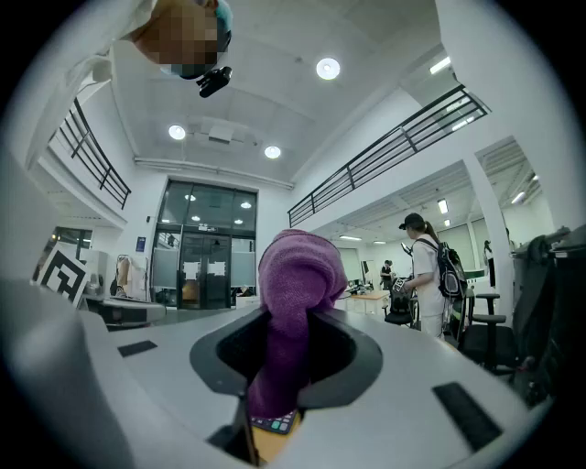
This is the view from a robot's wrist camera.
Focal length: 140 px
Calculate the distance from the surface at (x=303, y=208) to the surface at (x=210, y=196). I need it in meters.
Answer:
~3.494 meters
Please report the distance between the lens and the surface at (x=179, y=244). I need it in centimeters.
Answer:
Depth: 378.7 centimeters.
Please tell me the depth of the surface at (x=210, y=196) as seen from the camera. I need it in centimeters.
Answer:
463.1 centimeters or so.
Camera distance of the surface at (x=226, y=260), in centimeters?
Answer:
Maybe 438.4 centimeters.
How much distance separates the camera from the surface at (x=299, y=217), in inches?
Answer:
195.9 inches, roughly.
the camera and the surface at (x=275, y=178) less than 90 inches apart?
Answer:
no
